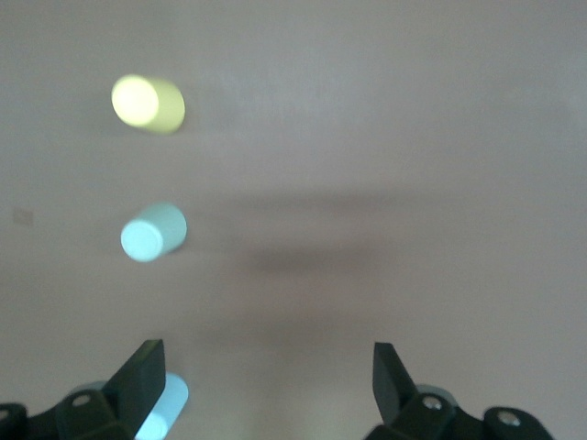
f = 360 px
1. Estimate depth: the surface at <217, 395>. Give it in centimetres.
61.8 centimetres
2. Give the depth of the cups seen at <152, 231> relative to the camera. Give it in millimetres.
463 millimetres
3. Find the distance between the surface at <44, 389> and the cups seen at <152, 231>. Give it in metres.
0.399 metres
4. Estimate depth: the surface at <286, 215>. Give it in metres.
0.547 metres
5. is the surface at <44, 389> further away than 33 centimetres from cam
yep
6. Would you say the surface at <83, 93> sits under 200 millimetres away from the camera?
nope
